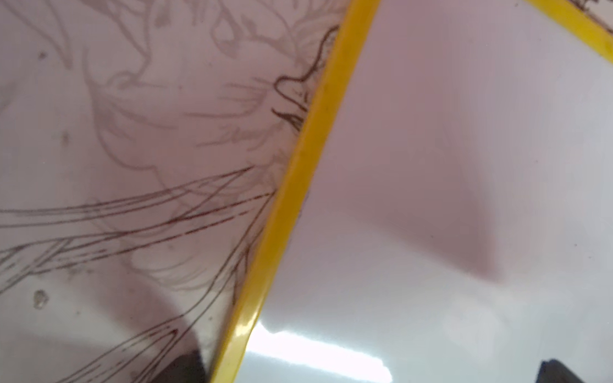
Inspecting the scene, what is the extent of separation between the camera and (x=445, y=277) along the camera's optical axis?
4.26 inches

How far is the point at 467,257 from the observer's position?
10.8cm

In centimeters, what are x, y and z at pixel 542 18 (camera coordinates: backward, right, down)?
(-8.9, 6.5, -4.5)

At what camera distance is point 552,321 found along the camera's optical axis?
0.120 metres

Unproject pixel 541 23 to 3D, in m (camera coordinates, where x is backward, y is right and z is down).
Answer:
(-0.090, 0.065, -0.043)

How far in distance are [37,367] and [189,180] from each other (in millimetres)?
53

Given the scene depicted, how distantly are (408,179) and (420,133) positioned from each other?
0.040 ft

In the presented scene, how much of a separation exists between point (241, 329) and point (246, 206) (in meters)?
0.032

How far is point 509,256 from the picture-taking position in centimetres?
11.0

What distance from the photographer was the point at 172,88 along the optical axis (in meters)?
0.084

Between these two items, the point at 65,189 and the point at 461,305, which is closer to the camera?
the point at 65,189

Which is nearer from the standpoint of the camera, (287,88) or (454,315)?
(287,88)

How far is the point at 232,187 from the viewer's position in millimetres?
92

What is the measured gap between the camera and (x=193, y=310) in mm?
100

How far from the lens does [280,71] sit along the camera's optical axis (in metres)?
0.086

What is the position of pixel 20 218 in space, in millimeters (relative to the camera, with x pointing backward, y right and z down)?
(-88, -57, 5)

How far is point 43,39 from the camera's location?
79 mm

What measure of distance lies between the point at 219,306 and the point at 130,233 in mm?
26

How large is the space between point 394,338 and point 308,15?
8.8cm

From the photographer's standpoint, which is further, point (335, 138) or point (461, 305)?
point (461, 305)

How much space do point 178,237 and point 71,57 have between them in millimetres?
40
